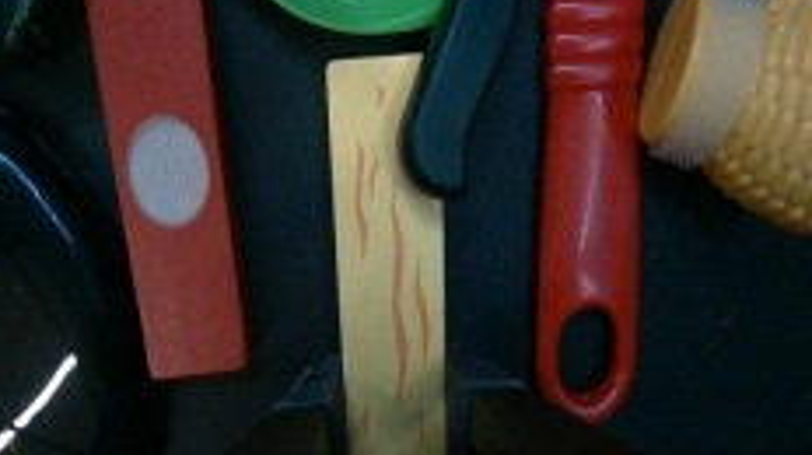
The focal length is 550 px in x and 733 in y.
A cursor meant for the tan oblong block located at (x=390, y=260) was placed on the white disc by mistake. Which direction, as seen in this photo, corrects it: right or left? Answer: Right.
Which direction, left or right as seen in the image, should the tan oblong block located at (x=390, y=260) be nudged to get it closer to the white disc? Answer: Left.
